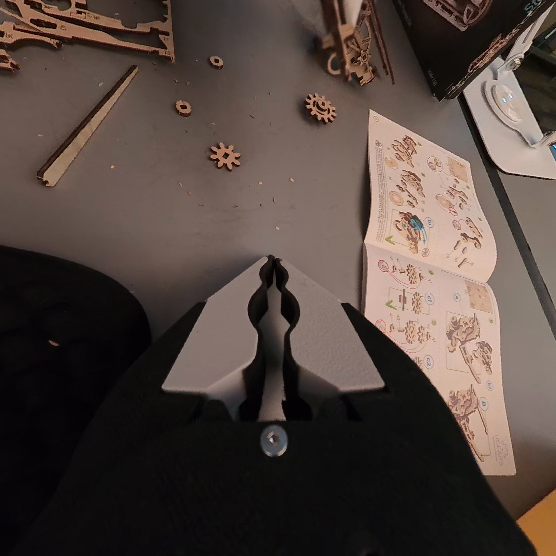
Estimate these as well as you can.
Q: Depth estimate for pixel (x=214, y=346), please. Measure in cm. Answer in a sentence.
A: I'd estimate 7.6 cm.
Q: How far is pixel (x=506, y=284) from where the picture was taken (cm)? Tell me briefly.
A: Maybe 23.7 cm.
Q: In this photo, does pixel (x=125, y=391) lie less than 10 cm from the point the shot was taken from? Answer yes or no.
A: yes
Q: Identify the one closer to the camera: pixel (x=519, y=26) or pixel (x=492, y=466). Answer in a sentence.
A: Pretty sure it's pixel (x=492, y=466).
Q: Can you tell how far pixel (x=512, y=424) is from the camera (cm)? Tell me briefly.
A: 19.0 cm or so.
Q: how far is pixel (x=492, y=466) from pixel (x=506, y=284) in real life
Measure in cm. Answer in a sentence.
A: It comes to 16.5 cm.
Q: please estimate depth for pixel (x=144, y=254)
Measure in cm. Tell me briefly.
A: 13.1 cm or so.
